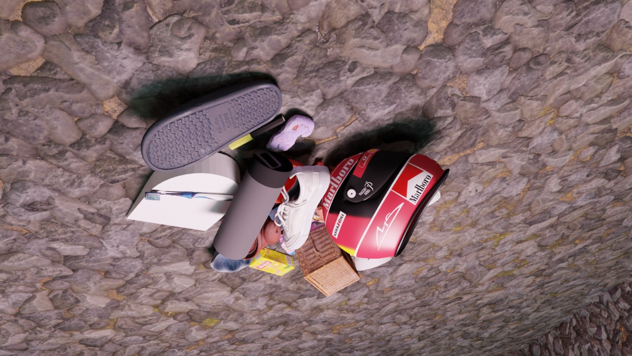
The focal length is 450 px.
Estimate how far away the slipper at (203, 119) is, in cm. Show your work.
Opposite edges: (142, 158), (279, 89)
Actual size across the view ≈ 27.5 cm
Size in pixels = √((279 - 142)² + (158 - 89)²) = 153 px
Distance from the camera = focal length × actual size / size in pixels = 450 × 27.5 / 153 = 80.9 cm
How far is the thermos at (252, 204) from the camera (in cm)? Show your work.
Opposite edges: (277, 153), (225, 257)
Actual size across the view ≈ 24.2 cm
Size in pixels = √((277 - 225)² + (257 - 153)²) = 116 px
Distance from the camera = focal length × actual size / size in pixels = 450 × 24.2 / 116 = 93.9 cm
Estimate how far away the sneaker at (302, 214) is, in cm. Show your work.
Opposite edges: (322, 165), (286, 252)
Actual size across the view ≈ 20.8 cm
Size in pixels = √((322 - 286)² + (252 - 165)²) = 94 px
Distance from the camera = focal length × actual size / size in pixels = 450 × 20.8 / 94 = 99.6 cm
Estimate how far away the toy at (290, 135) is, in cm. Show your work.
Opposite edges: (309, 117), (275, 151)
Actual size across the view ≈ 9.8 cm
Size in pixels = √((309 - 275)² + (151 - 117)²) = 48 px
Distance from the camera = focal length × actual size / size in pixels = 450 × 9.8 / 48 = 91.9 cm
